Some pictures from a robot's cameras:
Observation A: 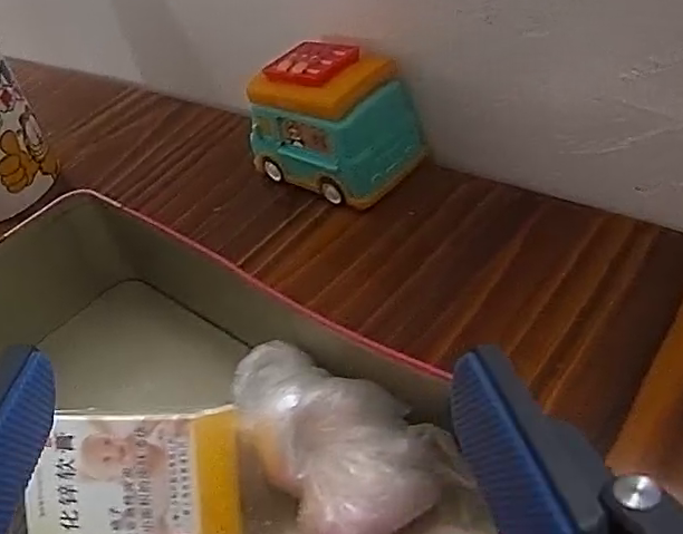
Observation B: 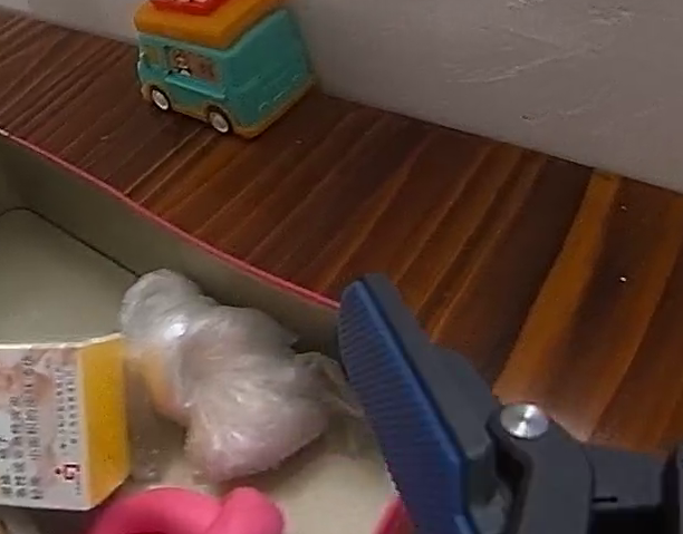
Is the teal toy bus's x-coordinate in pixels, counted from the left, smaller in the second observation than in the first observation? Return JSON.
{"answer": "yes"}
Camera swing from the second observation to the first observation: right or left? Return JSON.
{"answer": "left"}
